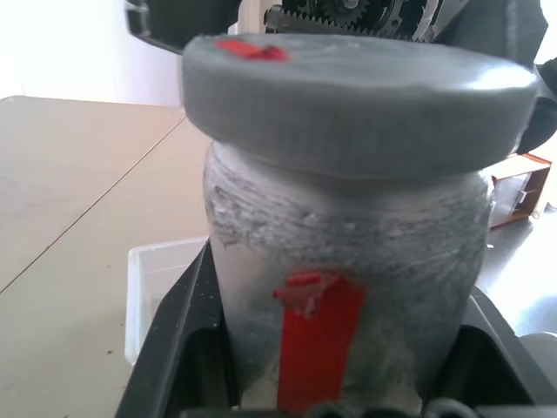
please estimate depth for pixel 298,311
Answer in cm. about 6.2 centimetres
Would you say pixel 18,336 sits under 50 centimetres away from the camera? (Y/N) Y
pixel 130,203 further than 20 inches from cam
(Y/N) N
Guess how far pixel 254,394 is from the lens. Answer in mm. about 65 millimetres
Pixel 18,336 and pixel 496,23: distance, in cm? about 30.7 centimetres
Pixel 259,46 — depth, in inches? about 2.5 inches
